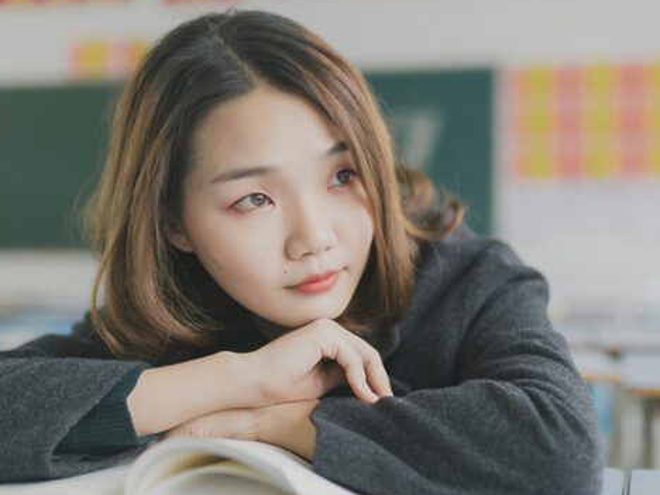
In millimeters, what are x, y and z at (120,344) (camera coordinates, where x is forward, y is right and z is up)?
(1106, -255, -119)

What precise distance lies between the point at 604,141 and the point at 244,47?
12.8 ft

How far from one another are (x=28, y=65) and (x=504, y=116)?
2672mm

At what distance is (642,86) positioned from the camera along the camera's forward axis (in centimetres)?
458

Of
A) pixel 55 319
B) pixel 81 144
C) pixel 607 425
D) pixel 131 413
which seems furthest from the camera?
pixel 81 144

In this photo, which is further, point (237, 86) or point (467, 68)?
point (467, 68)

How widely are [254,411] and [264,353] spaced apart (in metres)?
0.06

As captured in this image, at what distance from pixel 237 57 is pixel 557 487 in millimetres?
578

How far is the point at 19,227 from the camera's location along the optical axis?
5073 millimetres

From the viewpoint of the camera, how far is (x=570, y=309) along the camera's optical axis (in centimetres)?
454

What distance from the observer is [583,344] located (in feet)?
11.0

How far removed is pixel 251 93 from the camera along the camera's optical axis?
1.00m

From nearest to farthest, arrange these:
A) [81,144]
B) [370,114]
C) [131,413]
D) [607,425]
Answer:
[131,413]
[370,114]
[607,425]
[81,144]

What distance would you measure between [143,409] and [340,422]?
0.21 metres

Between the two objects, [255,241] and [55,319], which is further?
[55,319]

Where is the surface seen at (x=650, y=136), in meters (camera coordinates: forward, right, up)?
(4.58, 1.59, 0.55)

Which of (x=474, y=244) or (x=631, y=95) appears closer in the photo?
(x=474, y=244)

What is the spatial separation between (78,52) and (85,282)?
1.31m

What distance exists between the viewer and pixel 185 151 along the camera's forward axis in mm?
1026

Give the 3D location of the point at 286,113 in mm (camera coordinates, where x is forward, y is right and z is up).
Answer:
(976, -46, 143)

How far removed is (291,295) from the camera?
987 millimetres

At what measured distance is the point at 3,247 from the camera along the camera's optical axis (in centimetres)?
509

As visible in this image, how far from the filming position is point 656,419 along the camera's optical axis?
7.61 ft
